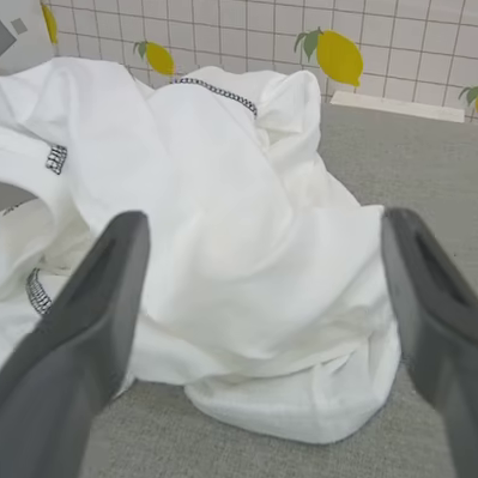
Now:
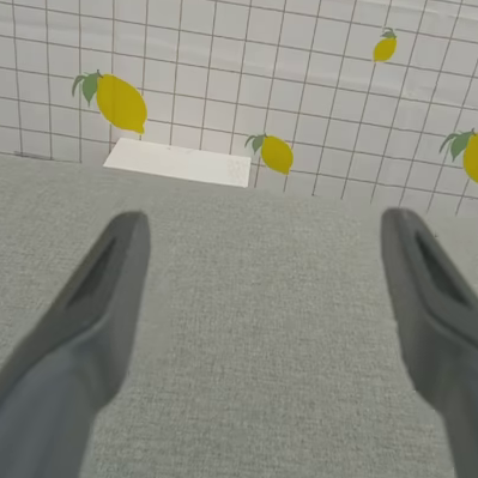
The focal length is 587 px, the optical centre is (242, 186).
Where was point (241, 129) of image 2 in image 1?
[456, 81]
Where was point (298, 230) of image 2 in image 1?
out of view
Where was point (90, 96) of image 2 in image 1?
[310, 52]
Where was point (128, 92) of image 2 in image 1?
[347, 47]
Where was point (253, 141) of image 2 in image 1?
[468, 93]
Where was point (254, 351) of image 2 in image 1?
out of view
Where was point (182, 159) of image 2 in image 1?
[396, 110]
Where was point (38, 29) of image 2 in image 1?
out of view
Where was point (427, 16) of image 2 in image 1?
out of view
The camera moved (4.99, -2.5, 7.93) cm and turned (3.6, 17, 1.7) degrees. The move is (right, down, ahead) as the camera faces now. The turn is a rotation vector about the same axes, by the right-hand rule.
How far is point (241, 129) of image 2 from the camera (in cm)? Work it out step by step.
Match in image 1: (456, 81)
Lens distortion: small
Without the rotation = (456, 81) rotated by (-3.6, -17, -1.7) degrees = (270, 121)
Disparity in x = 270 - 241 = 29 px
Pixels from centre = 270 - 242 = 28 px
Depth = (focal length · move right - pixels from centre · move ahead) / disparity = (587 · 4.99 - 28 · 7.93) / 29 = (2929.13 - 222.04) / 29 = 2707.09 / 29 = 93.3 cm
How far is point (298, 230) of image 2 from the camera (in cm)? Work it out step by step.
Match in image 1: out of view, so can't triangulate
Estimated depth ≈ 39.1 cm
